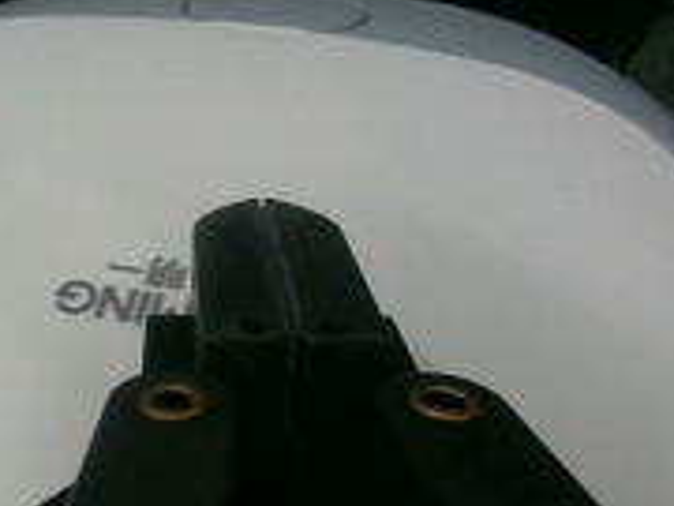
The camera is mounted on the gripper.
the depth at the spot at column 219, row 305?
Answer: About 3 in
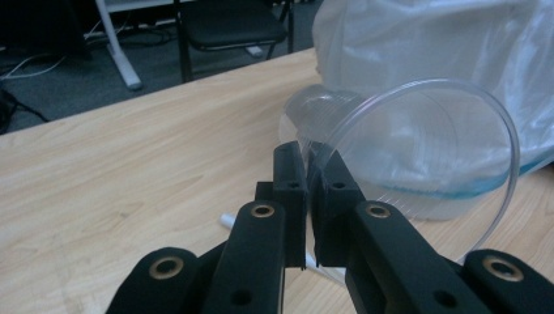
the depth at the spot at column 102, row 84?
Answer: About 58 in
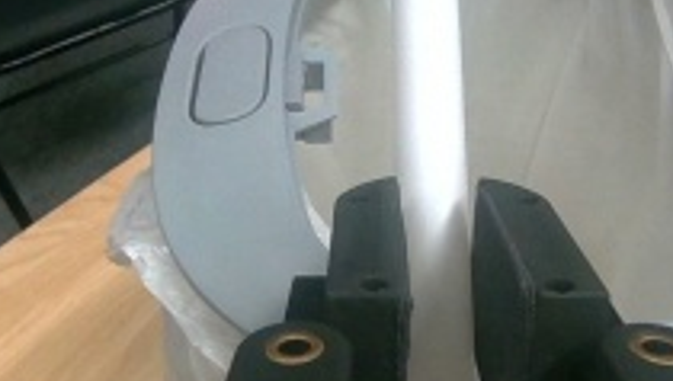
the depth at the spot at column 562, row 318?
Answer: About 3 in
